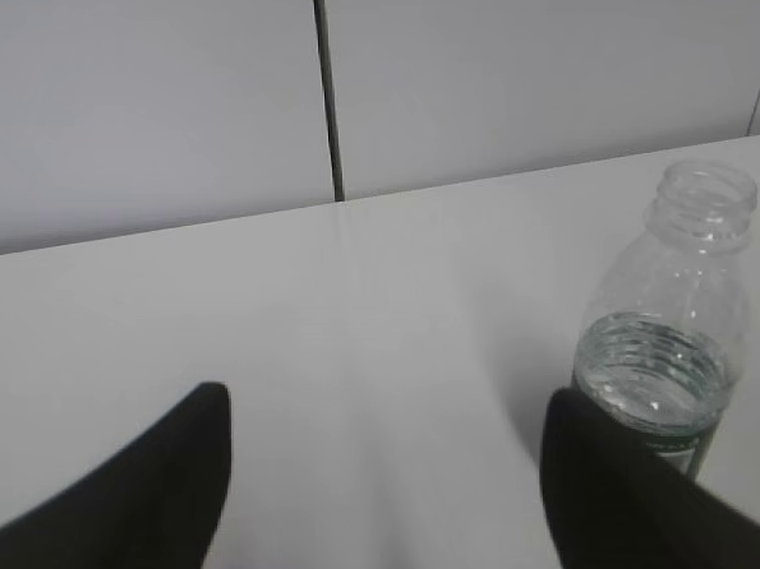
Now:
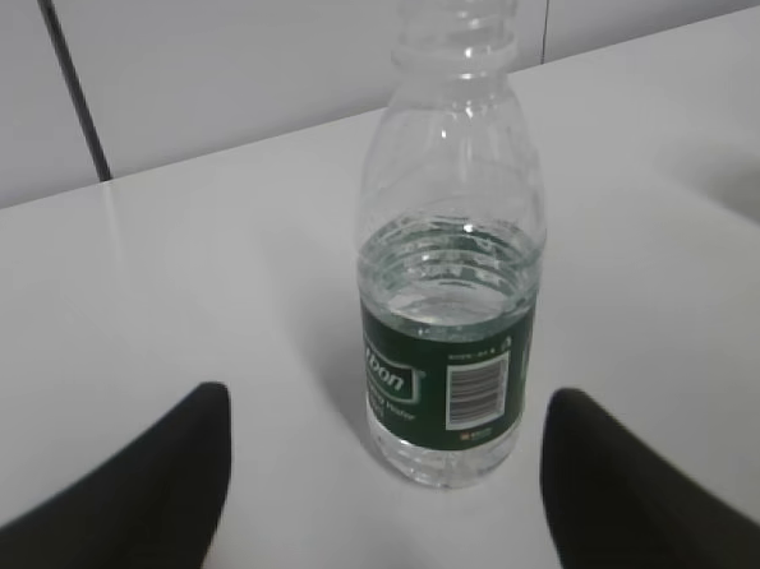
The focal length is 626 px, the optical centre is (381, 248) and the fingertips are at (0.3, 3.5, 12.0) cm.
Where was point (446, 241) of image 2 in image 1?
[647, 339]
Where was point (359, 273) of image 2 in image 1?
[577, 352]
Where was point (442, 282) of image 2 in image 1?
[635, 369]
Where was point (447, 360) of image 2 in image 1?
[642, 443]
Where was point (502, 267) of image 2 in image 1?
[694, 371]
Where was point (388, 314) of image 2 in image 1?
[586, 386]
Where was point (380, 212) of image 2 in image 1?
[603, 309]
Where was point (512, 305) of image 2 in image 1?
[704, 413]
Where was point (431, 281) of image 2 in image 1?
[625, 367]
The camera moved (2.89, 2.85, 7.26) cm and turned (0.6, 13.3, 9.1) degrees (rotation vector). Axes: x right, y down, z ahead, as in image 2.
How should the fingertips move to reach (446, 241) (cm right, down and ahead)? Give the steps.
In image 1: (647, 339)
Lens distortion: small
Corrected for the turn = (647, 339) rotated by (-0.6, -13.3, -9.1) degrees = (500, 310)
Shift in y = 310 - 241 = 69 px
Pixels from centre = 310 - 248 = 62 px
Depth = (focal length * move down - pixels from centre * move ahead) / shift = (626 * 2.85 - 62 * 7.26) / 69 = (1784.1 - 450.12) / 69 = 1333.98 / 69 = 19.3 cm
Right of the camera = (x - centre x) * depth / focal length = (446 - 381) * 19.3 / 626 = 2.0 cm
Down from the camera = (y - centre y) * depth / focal length = (241 - 248) * 19.3 / 626 = -0.2 cm
From the fingertips = (right, down, depth) - fingertips = (2.0, -0.2, 19.3) - (0.3, 3.5, 12.0) = (1.7, -3.7, 7.3) cm
Is that point where the fingertips would close? no
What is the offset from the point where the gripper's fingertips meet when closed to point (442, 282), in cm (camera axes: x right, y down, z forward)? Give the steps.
In image 1: (635, 369)
Lens distortion: small
Corrected for the turn = (635, 369) rotated by (-0.6, -13.3, -9.1) degrees = (494, 340)
Shift in y = 340 - 282 = 58 px
Pixels from centre = 340 - 248 = 92 px
Depth = (focal length * move down - pixels from centre * move ahead) / shift = (626 * 2.85 - 92 * 7.26) / 58 = (1784.1 - 667.92) / 58 = 1116.18 / 58 = 19.2 cm
Right of the camera = (x - centre x) * depth / focal length = (442 - 381) * 19.2 / 626 = 1.9 cm
Down from the camera = (y - centre y) * depth / focal length = (282 - 248) * 19.2 / 626 = 1.0 cm
From the fingertips = (right, down, depth) - fingertips = (1.9, 1.0, 19.2) - (0.3, 3.5, 12.0) = (1.6, -2.5, 7.2) cm
Is that point where the fingertips would close? no
